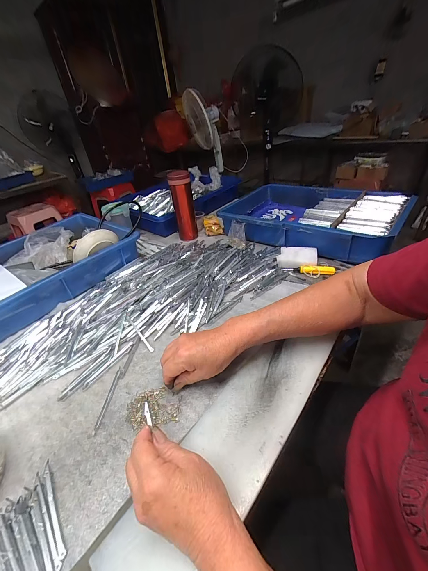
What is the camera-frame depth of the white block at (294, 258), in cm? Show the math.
Opposite edges: (276, 258), (317, 258)
Actual size across the view ≈ 9.4 cm
Size in the image = 317 - 276 = 41 px
Focal length ≈ 250 px
Depth = focal length * actual size / size in the image = 250 * 9.4 / 41 = 57.3 cm
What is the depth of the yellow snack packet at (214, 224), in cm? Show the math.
Opposite edges: (213, 214), (213, 236)
Actual size across the view ≈ 7.1 cm
Size in the image = 236 - 214 = 22 px
Depth = focal length * actual size / size in the image = 250 * 7.1 / 22 = 80.7 cm
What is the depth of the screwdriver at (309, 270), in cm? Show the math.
Opposite edges: (284, 270), (336, 270)
Actual size across the view ≈ 11.1 cm
Size in the image = 336 - 284 = 52 px
Depth = focal length * actual size / size in the image = 250 * 11.1 / 52 = 53.4 cm
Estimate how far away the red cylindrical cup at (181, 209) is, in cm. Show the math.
Opposite edges: (177, 170), (191, 240)
Actual size across the view ≈ 20.9 cm
Size in the image = sqrt((191 - 177)^2 + (240 - 170)^2) = 71 px
Depth = focal length * actual size / size in the image = 250 * 20.9 / 71 = 73.6 cm
